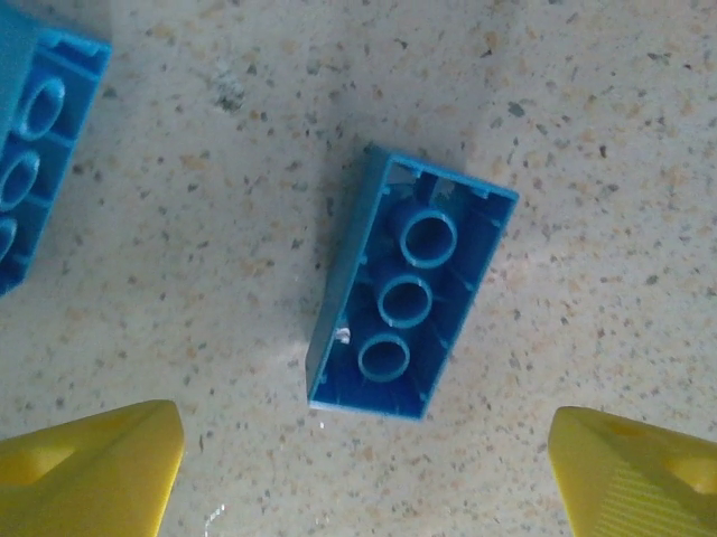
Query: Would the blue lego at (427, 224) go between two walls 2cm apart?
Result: No.
